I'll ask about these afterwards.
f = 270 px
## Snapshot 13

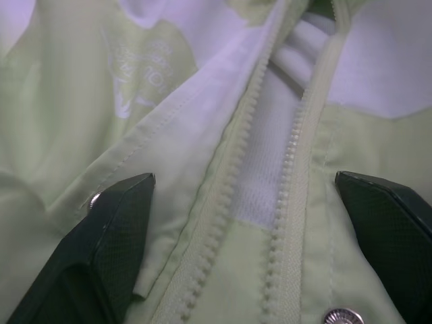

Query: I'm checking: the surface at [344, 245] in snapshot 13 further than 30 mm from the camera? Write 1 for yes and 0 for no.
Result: 1
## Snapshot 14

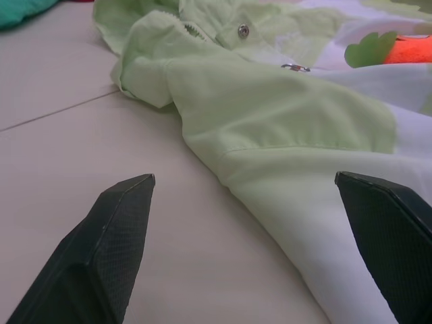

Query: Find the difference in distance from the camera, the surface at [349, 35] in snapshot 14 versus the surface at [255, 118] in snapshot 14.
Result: 147 mm farther.
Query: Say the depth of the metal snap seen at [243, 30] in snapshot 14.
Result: I'd estimate 288 mm.
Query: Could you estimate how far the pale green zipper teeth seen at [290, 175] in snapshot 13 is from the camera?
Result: 103 mm.
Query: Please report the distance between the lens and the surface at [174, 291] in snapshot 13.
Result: About 79 mm.
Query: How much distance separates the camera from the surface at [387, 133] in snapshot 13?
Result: The surface at [387, 133] in snapshot 13 sits about 116 mm away.
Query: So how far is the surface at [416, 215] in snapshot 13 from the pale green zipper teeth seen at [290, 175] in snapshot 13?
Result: ~45 mm
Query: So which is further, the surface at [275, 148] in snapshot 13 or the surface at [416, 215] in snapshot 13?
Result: Looks like the surface at [275, 148] in snapshot 13.
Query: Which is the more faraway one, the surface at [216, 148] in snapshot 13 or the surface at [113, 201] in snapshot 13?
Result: The surface at [216, 148] in snapshot 13, I'd say.
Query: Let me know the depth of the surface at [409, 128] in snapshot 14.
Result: Maybe 160 mm.
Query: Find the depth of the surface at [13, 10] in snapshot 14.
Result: 348 mm, roughly.
